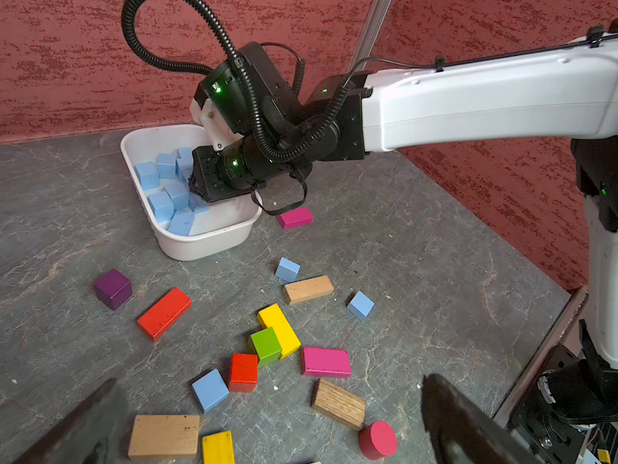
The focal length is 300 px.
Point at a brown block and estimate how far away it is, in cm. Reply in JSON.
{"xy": [337, 404], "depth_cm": 34.4}
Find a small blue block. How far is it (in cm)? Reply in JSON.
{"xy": [210, 387], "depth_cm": 32.5}
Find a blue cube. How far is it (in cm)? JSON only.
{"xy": [361, 305], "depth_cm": 44.2}
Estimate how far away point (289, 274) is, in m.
0.45
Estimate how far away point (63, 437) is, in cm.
7.0
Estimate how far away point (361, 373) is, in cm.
39.1
